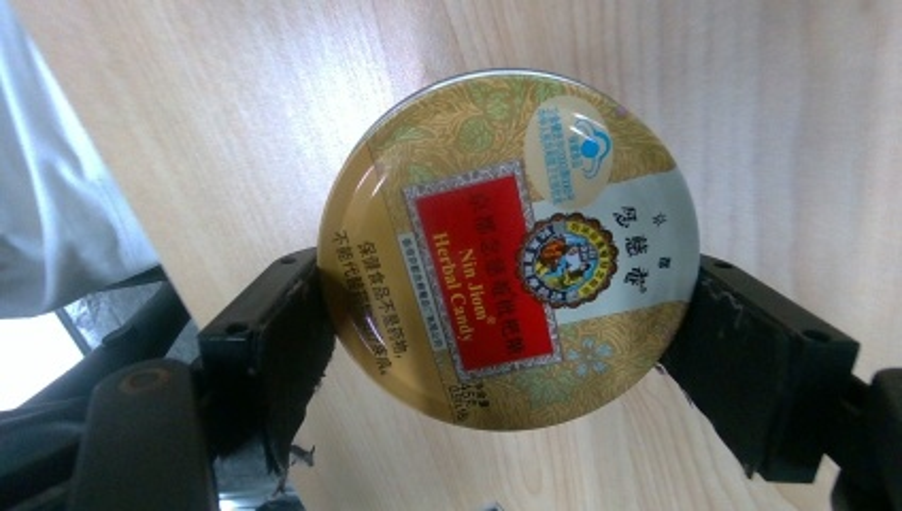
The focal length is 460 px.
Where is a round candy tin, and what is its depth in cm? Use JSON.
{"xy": [509, 233], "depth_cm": 7.8}
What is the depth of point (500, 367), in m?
0.09
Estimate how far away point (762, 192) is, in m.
0.16
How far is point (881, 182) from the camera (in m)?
0.15
